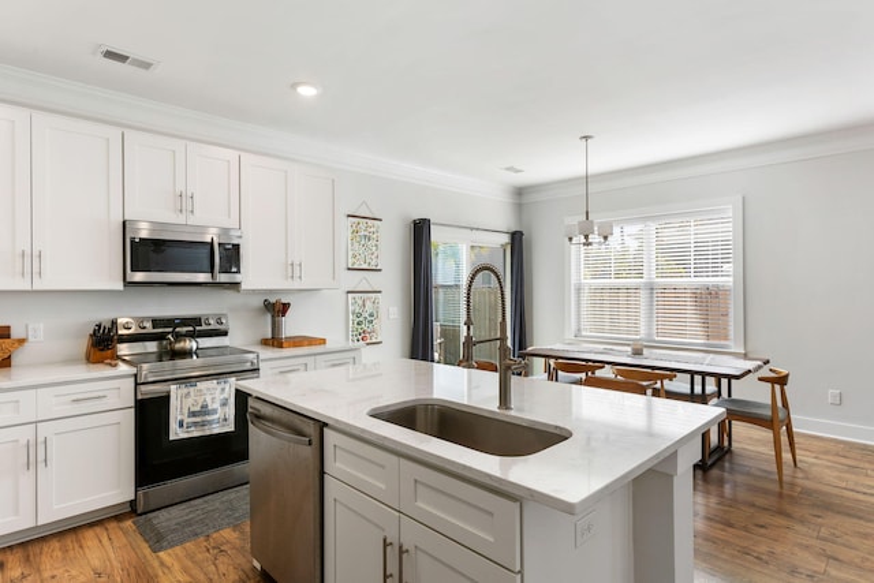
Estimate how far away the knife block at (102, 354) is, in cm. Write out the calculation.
Opposite edges: (85, 352), (116, 352)
True span ≈ 20.0 cm
Span in pixels = 116 - 85 = 31 px
Focal length ≈ 490 px
Distance = focal length · true span / span in pixels = 490 · 20.0 / 31 = 316.1 cm
